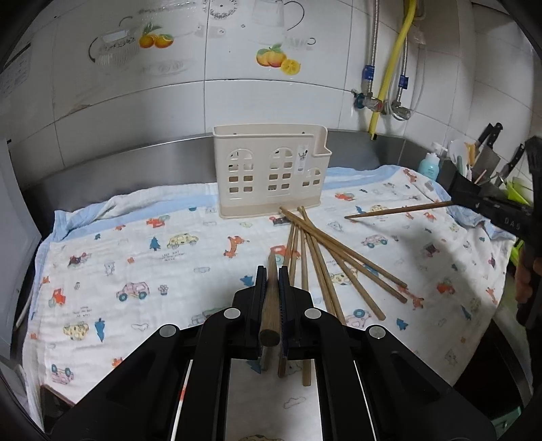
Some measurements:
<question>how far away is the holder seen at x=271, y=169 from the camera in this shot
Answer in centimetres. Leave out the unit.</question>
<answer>31.3</answer>
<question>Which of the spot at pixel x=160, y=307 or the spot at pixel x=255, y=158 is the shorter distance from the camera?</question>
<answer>spot at pixel x=160, y=307</answer>
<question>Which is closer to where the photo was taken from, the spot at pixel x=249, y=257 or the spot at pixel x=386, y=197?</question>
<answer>spot at pixel x=249, y=257</answer>
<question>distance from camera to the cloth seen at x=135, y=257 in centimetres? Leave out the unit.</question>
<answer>25.7</answer>
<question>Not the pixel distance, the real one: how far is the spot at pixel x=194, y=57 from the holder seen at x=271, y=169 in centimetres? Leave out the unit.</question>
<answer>26.2</answer>
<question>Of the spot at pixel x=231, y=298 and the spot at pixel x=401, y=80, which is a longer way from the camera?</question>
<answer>spot at pixel x=401, y=80</answer>
